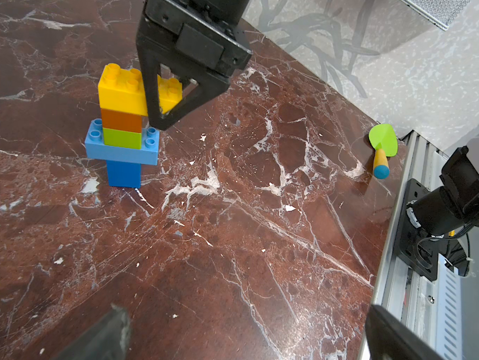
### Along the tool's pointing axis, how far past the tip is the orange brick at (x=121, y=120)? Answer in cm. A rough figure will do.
14

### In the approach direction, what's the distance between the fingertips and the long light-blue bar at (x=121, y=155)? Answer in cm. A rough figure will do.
16

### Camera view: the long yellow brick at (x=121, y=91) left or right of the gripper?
left

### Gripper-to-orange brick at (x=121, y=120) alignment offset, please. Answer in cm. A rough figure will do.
left: 11; up: 4

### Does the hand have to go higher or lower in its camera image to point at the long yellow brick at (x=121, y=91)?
up

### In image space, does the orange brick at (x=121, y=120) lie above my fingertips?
yes

